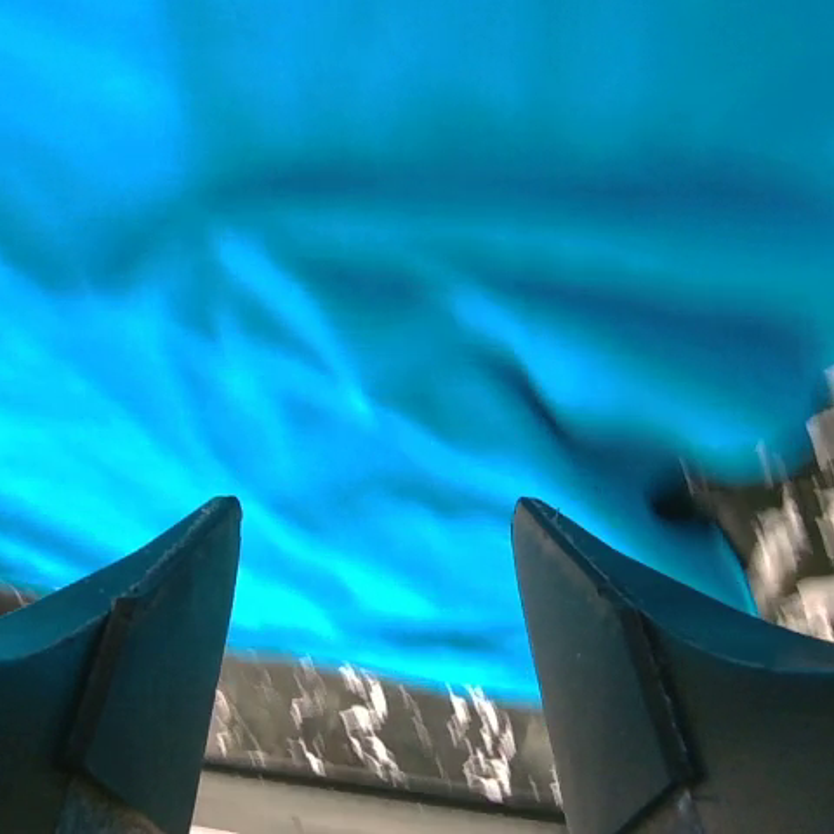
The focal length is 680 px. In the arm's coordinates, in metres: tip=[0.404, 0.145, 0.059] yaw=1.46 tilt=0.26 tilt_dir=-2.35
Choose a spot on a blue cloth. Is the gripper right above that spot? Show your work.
Blue cloth: pixel (384, 270)
Going straight down, the gripper lands at: (413, 377)
Offset right in the image ≈ -0.008 m
Offset up in the image ≈ 0.032 m
Image right, in the arm's axes = (cos(yaw), sin(yaw)) = (cos(1.46), sin(1.46)) = (0.111, 0.994)
Image up, in the arm's axes = (-sin(yaw), cos(yaw)) = (-0.994, 0.111)
Move = offset right * image right + offset up * image up = -0.008 * (0.111, 0.994) + 0.032 * (-0.994, 0.111) = (-0.033, -0.004) m
Target = tip + move = (0.404, 0.145) + (-0.033, -0.004) = (0.371, 0.141) m
Distance to move = sqrt((-0.033)^2 + (-0.004)^2) = 0.033 m
Lined up (within 0.02 m)? 0.033 >= 0.02, so no
